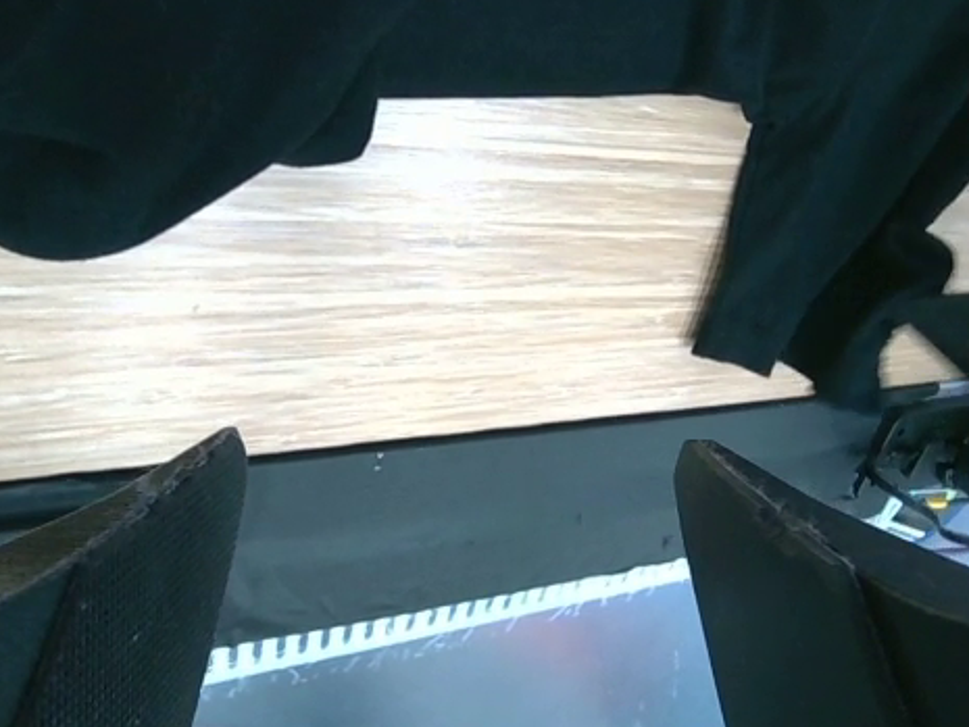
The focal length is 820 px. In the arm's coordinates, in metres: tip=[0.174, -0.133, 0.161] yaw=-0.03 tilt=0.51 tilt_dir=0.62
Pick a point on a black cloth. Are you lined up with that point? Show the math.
Black cloth: pixel (119, 26)
Going straight down, the gripper lands at: (279, 169)
Error right in the image ≈ -0.041 m
Error up in the image ≈ 0.064 m
Image right, in the arm's axes = (cos(yaw), sin(yaw)) = (cos(-0.03), sin(-0.03)) = (1.000, -0.030)
Image up, in the arm's axes = (-sin(yaw), cos(yaw)) = (0.030, 1.000)
Move = error right × image right + error up × image up = -0.041 × (1.000, -0.030) + 0.064 × (0.030, 1.000) = (-0.039, 0.065) m
New position = tip + move = (0.174, -0.133) + (-0.039, 0.065) = (0.135, -0.068) m
Distance to move = √((-0.039)² + 0.065²) = 0.076 m
Lined up (within 0.02 m)? 0.076 ≥ 0.02, so no
